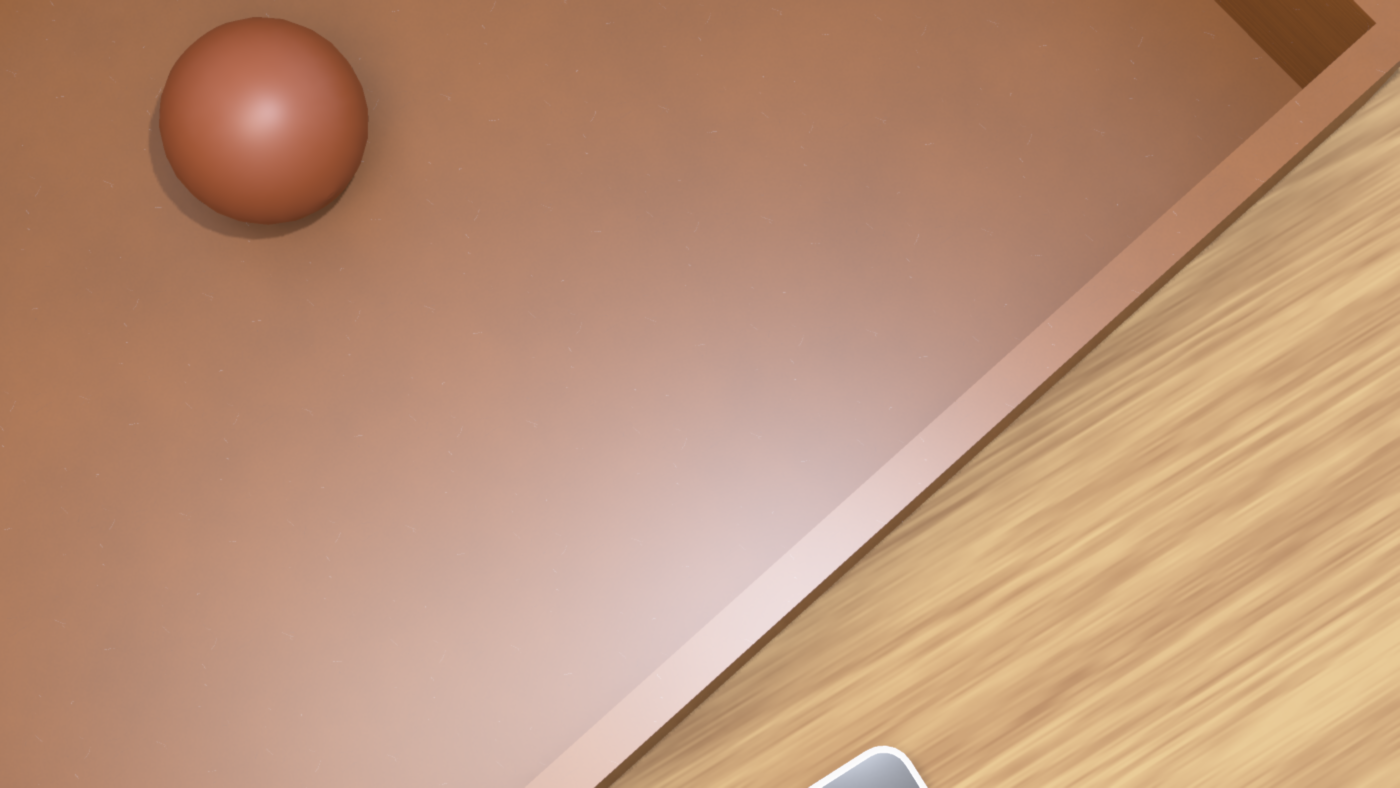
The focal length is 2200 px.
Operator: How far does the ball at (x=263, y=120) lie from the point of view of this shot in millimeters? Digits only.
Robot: 683
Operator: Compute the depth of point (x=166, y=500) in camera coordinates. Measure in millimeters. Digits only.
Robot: 724
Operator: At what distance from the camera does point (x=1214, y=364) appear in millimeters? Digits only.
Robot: 738
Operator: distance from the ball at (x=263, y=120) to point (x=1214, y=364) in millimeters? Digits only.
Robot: 322
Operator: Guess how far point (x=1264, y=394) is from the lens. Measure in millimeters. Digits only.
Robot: 736
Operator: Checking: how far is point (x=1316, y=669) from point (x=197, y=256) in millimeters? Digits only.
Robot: 395
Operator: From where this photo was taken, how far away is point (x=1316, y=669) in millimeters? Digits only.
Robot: 719
